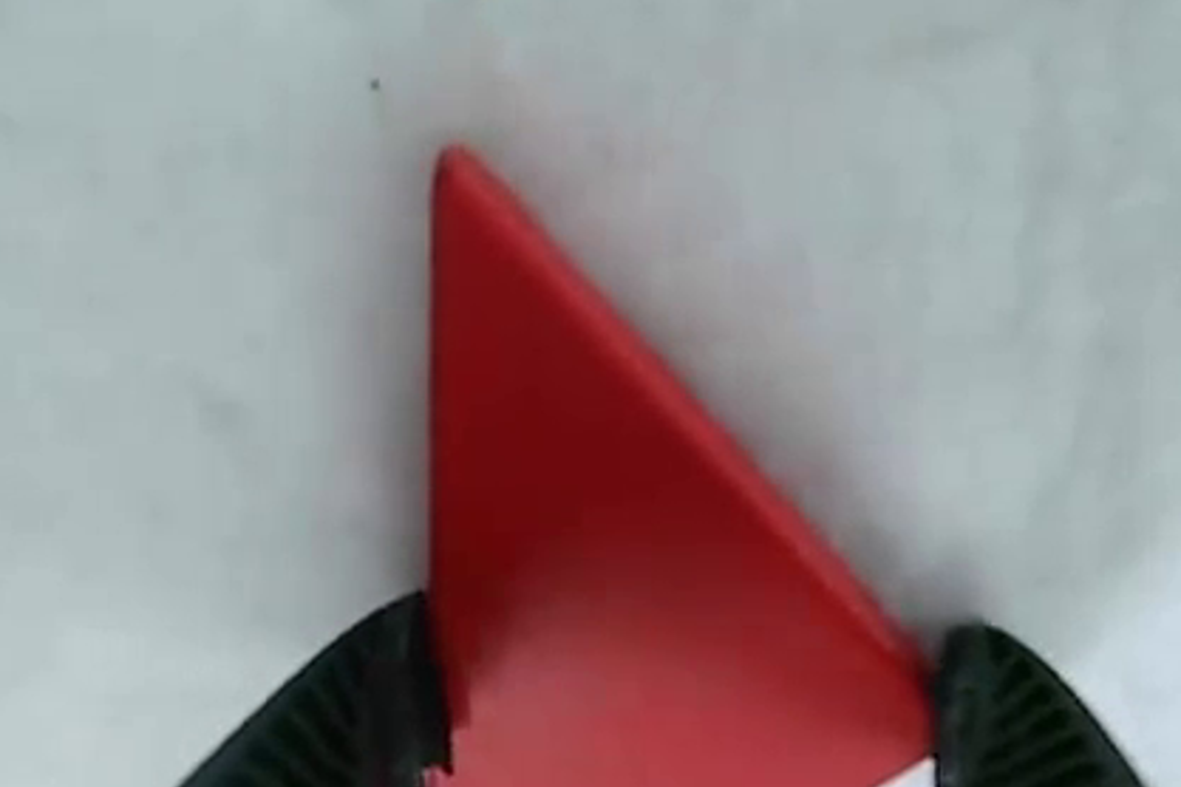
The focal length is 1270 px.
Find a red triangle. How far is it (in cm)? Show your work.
Location: (678, 686)
Edge pixels: (430, 592), (863, 594)
Span in the image = √((863 - 430)² + (594 - 592)²) = 433 px
Physical span ≈ 4.1 cm
Depth = focal length × physical span / span in the image = 1270 × 4.1 / 433 = 12.0 cm
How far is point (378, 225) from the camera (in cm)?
10.4
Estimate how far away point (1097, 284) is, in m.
0.103
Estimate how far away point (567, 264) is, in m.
0.105
